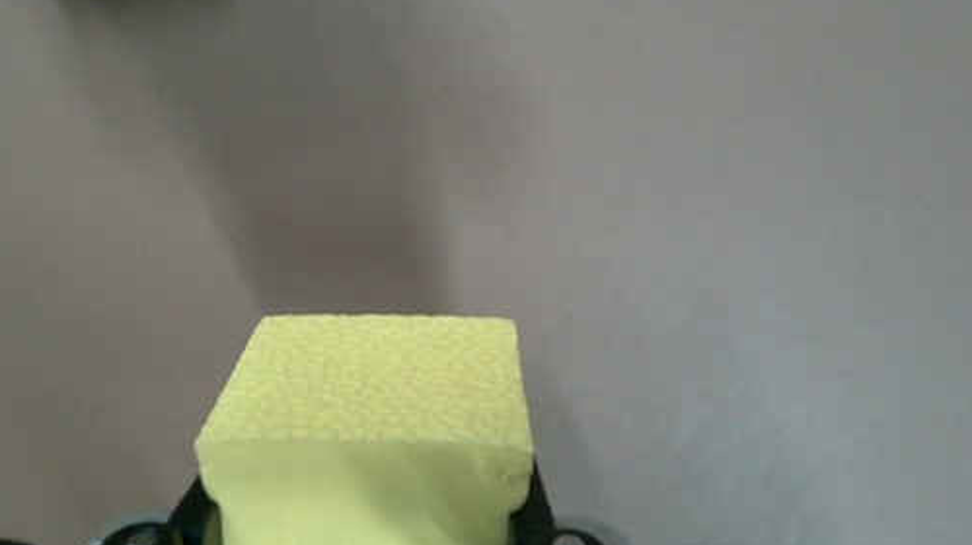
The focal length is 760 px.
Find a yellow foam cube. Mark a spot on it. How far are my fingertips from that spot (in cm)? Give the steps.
Where the fingertips would meet: pixel (375, 503), depth ~ 16.4 cm
Yellow foam cube: pixel (367, 444), depth ~ 12.5 cm
Ahead = object depth - fingertip depth = 12.5 - 16.4 = -3.9 cm
Right of the fingertips ~ 0.1 cm
Down from the fingertips ~ -2.5 cm
Total distance = sqrt(ahead**2 + right**2 + down**2) = sqrt((-3.9)**2 + 0.1**2 + (-2.5)**2) = 4.6 cm
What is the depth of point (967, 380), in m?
0.245
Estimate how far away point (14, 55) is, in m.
0.266
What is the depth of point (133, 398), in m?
0.287
